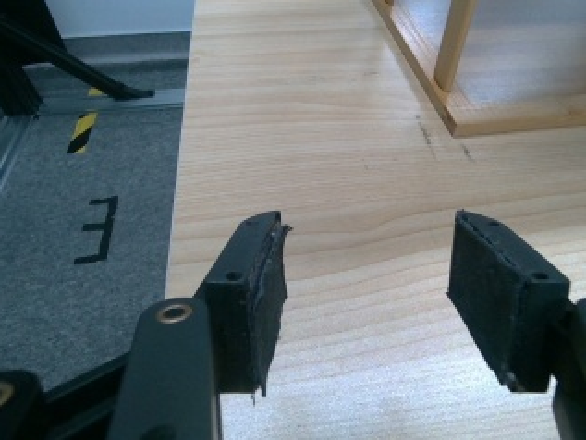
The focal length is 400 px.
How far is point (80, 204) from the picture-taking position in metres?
1.088

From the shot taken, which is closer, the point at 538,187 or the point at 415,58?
the point at 538,187

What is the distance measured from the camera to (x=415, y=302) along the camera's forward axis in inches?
6.87

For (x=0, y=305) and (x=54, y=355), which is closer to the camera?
(x=54, y=355)

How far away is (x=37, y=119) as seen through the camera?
52.39 inches

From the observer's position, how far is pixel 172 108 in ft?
4.409

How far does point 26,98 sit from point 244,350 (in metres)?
1.525

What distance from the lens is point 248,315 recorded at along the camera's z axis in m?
0.075

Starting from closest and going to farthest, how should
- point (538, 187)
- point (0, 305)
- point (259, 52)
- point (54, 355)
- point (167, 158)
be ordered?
point (538, 187), point (259, 52), point (54, 355), point (0, 305), point (167, 158)

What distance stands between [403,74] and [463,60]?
48 mm

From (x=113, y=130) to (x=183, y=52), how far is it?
446 millimetres

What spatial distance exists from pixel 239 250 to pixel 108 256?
98.8 cm

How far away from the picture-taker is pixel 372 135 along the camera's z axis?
250 mm

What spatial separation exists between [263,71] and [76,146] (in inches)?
44.18

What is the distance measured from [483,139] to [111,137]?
1.229 metres

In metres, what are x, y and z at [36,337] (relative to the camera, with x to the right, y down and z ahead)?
(-0.521, 0.240, 0.861)

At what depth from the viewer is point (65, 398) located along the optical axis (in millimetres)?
66

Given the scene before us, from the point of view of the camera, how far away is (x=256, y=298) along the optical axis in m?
0.079

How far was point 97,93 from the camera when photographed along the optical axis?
4.625 ft

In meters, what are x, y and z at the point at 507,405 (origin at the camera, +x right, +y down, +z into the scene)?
(0.081, 0.071, 0.145)

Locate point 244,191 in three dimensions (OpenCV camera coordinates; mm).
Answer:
(-26, -16, 223)

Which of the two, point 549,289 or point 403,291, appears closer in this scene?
point 549,289

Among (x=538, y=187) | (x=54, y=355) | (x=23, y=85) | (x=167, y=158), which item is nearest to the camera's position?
(x=538, y=187)
